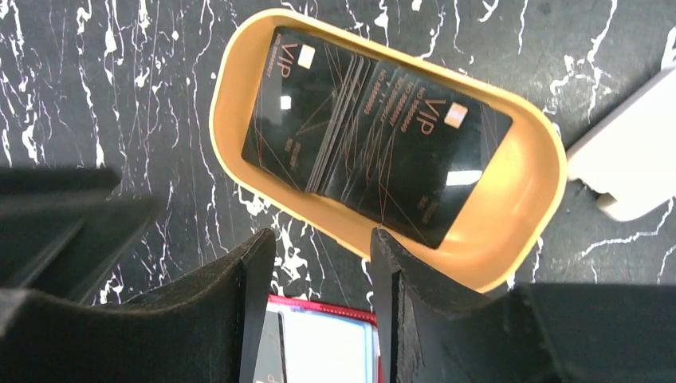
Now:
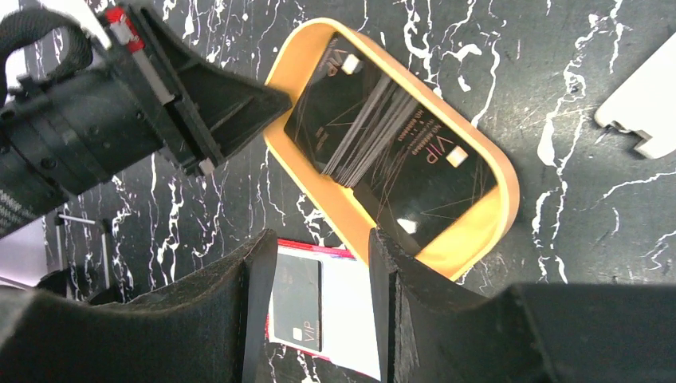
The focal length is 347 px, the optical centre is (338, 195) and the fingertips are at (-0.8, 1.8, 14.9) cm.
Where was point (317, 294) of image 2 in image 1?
[279, 346]
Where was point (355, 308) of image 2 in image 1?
[321, 362]
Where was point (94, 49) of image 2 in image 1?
out of view
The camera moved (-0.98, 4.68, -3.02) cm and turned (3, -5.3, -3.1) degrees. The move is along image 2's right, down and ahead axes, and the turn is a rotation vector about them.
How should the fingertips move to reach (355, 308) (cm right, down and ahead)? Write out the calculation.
Same point in image 1: (321, 362)
Lens distortion: small
With the camera's turn undone = (321, 362) rotated by (-3, 5.3, 3.1) degrees = (343, 384)
Shift in y = 384 - 308 = 76 px
Pixels from centre = 384 - 195 = 189 px
Depth = (focal length · move down - pixels from centre · move ahead) / shift = (347 · 4.68 - 189 · (-3.02)) / 76 = (1623.96 - (-570.78)) / 76 = 2194.74 / 76 = 28.9 cm
Right of the camera = (x - centre x) · depth / focal length = (355 - 338) · 28.9 / 347 = 1.4 cm
Down from the camera = (y - centre y) · depth / focal length = (308 - 195) · 28.9 / 347 = 9.4 cm
From the fingertips = (right, down, depth) - fingertips = (1.4, 9.4, 28.9) - (-0.8, 1.8, 14.9) = (2.2, 7.6, 14.0) cm
Would the fingertips close on that exact spot? no
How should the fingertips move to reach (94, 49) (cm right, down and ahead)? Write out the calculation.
Same point in image 1: out of view, so can't triangulate
Depth ≈ 18.4 cm
Right of the camera ≈ -13.2 cm
Down from the camera ≈ -7.8 cm
From the fingertips = (right, down, depth) - fingertips = (-13.2, -7.8, 18.4) - (-0.8, 1.8, 14.9) = (-12.4, -9.6, 3.5) cm
Would the fingertips close on that exact spot? no
